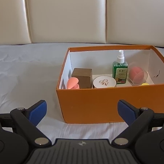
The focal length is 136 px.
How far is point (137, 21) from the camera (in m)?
0.64
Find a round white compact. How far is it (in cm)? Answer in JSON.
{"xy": [104, 82], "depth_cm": 40.5}
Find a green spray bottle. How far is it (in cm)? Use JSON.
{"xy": [120, 71], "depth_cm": 40.3}
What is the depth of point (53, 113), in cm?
34.7
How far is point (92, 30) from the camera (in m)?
0.71
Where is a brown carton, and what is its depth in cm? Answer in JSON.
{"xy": [83, 75], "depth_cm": 39.1}
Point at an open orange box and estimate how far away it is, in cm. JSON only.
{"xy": [99, 104], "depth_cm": 27.5}
